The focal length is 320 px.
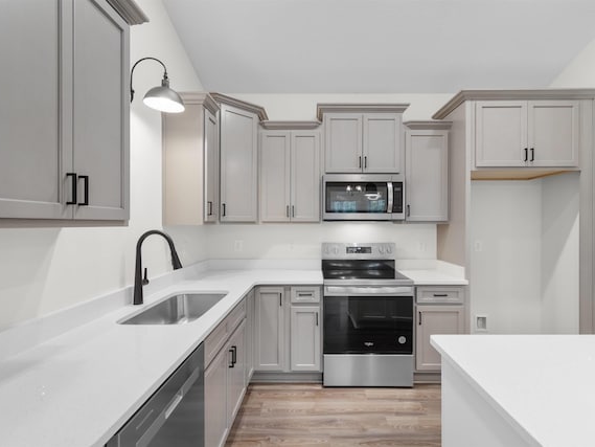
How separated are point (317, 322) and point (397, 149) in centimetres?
178

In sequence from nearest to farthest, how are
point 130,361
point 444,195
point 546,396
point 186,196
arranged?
point 546,396 → point 130,361 → point 186,196 → point 444,195

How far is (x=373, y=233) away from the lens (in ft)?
11.1

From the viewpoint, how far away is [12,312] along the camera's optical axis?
49.6 inches

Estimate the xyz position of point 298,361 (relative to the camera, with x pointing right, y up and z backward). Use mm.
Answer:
(13, -1212, -2809)

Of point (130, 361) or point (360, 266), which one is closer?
point (130, 361)

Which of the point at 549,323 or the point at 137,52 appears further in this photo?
the point at 549,323

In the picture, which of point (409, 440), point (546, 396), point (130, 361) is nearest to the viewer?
point (546, 396)

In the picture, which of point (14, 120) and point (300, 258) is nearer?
point (14, 120)

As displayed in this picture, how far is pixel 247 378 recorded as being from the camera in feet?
8.46

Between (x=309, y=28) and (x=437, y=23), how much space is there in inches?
44.1

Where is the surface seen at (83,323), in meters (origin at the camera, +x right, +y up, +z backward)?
(-1.05, -0.49, -1.61)

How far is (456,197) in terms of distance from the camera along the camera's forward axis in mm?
2922

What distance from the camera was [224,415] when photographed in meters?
1.89

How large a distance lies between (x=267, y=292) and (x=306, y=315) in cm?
40

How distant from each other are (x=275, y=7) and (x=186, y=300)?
2.47m

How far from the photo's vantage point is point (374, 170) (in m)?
3.04

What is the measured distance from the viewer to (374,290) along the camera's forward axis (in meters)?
2.75

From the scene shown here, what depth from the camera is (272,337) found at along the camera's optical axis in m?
2.83

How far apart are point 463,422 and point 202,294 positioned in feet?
5.89

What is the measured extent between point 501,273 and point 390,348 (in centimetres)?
155

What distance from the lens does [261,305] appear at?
9.27 feet

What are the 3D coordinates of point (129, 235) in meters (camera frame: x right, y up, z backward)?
(-1.07, -0.07, -2.08)
